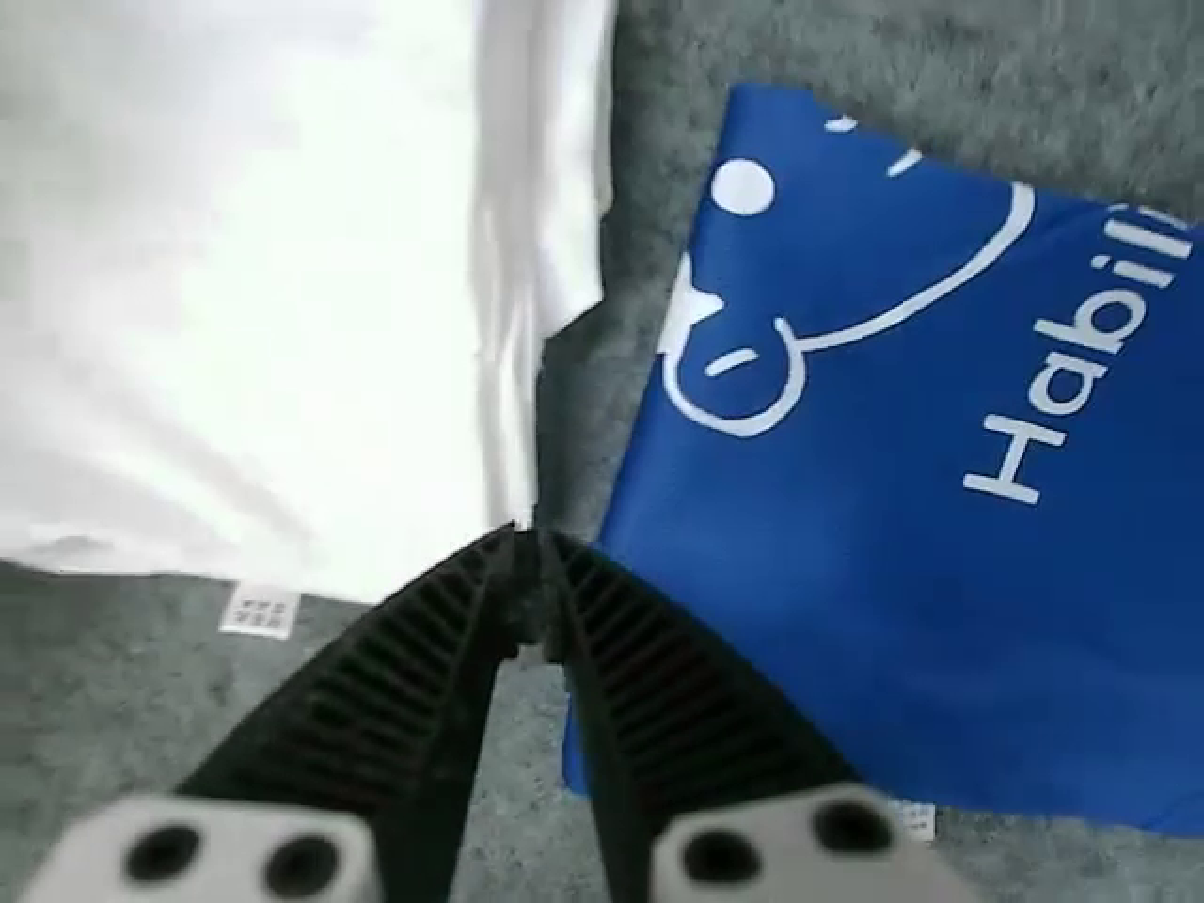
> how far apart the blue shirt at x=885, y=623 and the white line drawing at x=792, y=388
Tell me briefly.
About 60 millimetres, straight-line.
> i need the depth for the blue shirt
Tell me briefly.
192 millimetres.
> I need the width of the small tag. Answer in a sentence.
I'd estimate 17 millimetres.
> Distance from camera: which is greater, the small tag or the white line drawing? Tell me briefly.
Farther: the small tag
